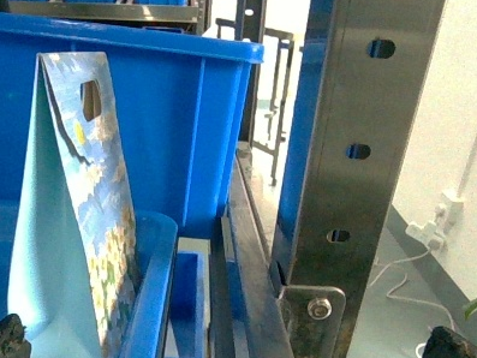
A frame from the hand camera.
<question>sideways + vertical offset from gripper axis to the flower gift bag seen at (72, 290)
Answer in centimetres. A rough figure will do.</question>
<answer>Go 7 cm left and 8 cm down.</answer>
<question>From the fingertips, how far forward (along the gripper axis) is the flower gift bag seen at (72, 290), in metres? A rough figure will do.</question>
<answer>0.11 m from the fingertips.</answer>
